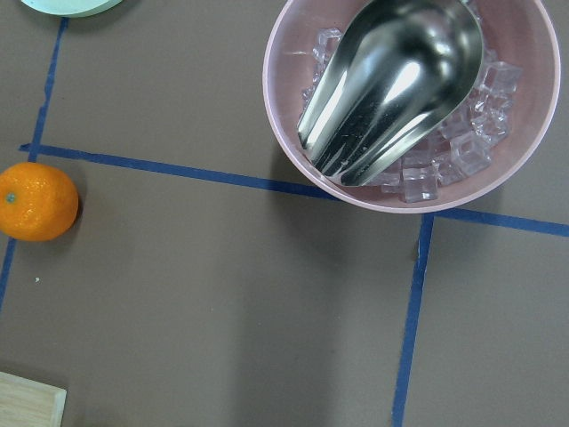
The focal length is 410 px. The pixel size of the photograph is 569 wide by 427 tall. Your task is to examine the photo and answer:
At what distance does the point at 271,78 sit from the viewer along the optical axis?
31.0 centimetres

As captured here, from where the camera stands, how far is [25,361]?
411 mm

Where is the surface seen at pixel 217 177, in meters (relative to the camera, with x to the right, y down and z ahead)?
(-0.067, -0.034, 0.401)

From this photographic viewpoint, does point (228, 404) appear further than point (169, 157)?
No

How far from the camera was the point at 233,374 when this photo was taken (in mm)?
379

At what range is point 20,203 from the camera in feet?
1.213

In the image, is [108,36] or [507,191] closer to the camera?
[507,191]

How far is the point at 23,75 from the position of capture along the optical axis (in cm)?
44.7

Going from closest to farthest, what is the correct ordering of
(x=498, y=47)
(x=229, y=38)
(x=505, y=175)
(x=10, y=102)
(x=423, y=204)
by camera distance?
(x=505, y=175) → (x=423, y=204) → (x=498, y=47) → (x=229, y=38) → (x=10, y=102)

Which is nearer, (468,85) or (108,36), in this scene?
(468,85)

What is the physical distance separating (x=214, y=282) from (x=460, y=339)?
0.739 feet

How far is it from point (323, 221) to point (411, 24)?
0.176 meters

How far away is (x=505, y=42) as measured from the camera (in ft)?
1.036

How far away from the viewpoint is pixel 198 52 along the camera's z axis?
418mm

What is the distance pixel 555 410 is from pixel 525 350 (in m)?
0.052

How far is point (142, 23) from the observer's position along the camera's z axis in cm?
43.1

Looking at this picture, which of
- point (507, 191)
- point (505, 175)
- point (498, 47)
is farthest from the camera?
point (507, 191)

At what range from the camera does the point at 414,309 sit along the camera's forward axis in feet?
1.184

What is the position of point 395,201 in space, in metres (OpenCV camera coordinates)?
(0.086, -0.008, 0.324)

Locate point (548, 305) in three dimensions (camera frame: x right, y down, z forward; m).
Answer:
(0.222, 0.079, 0.345)

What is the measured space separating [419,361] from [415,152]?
0.180m

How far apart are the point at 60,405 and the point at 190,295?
0.166 m

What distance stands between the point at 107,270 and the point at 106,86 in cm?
19.1
